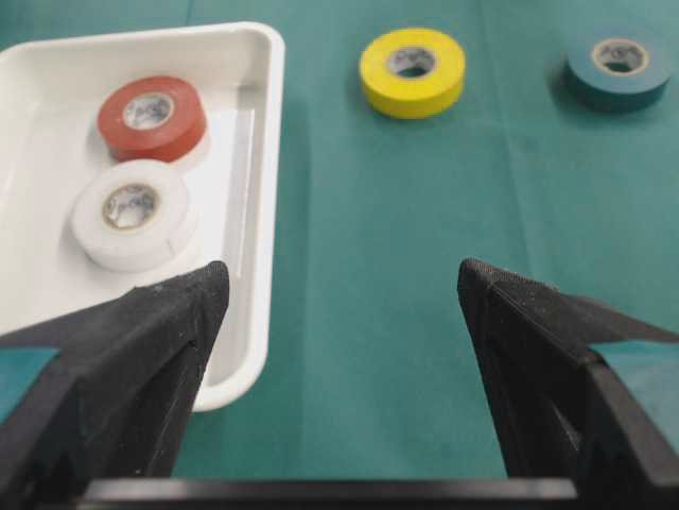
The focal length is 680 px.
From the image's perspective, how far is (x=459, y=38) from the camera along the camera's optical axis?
528mm

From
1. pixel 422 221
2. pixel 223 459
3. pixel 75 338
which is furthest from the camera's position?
pixel 422 221

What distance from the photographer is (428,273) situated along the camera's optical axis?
1.352 feet

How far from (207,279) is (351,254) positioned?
0.915 ft

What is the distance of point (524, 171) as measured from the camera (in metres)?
0.448

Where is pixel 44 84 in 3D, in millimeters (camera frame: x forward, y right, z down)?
(522, -230, -133)

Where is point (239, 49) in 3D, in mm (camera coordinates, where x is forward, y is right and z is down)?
(506, -74, -154)

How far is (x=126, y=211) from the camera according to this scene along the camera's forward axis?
17.45 inches

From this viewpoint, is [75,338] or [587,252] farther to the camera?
[587,252]

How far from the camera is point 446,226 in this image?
1.411 ft

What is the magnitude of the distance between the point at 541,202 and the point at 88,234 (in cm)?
29.0

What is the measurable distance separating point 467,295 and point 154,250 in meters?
0.303

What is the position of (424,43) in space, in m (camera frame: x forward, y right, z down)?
(0.498, 0.065, -0.156)

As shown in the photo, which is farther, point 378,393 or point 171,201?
point 171,201

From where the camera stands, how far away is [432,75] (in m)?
0.479

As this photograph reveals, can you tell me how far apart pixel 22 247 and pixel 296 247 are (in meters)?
0.187

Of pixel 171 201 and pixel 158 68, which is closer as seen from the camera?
pixel 171 201

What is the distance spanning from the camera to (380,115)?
1.612ft

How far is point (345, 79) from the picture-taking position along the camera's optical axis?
1.695 ft

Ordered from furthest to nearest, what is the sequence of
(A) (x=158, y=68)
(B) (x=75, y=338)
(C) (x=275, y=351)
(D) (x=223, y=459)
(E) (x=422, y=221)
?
(A) (x=158, y=68), (E) (x=422, y=221), (C) (x=275, y=351), (D) (x=223, y=459), (B) (x=75, y=338)

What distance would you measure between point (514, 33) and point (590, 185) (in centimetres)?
15.7

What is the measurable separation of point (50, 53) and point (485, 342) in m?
0.470

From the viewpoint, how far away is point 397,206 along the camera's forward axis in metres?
0.443
